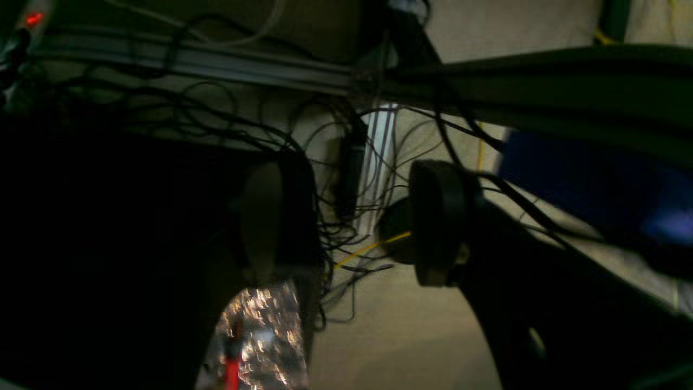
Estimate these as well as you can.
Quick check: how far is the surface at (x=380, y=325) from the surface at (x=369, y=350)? 3.5 cm
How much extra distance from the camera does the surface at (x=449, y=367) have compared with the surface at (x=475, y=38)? 6.0 cm
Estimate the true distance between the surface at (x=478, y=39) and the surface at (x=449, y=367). 39.9 cm
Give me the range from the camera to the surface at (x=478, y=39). 32.1 cm
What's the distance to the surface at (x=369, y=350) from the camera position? 35.7 cm
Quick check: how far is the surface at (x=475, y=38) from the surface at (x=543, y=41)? 8.3 cm
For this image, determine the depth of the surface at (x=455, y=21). 31.2 cm
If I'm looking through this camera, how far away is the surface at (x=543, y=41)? 33.0 cm
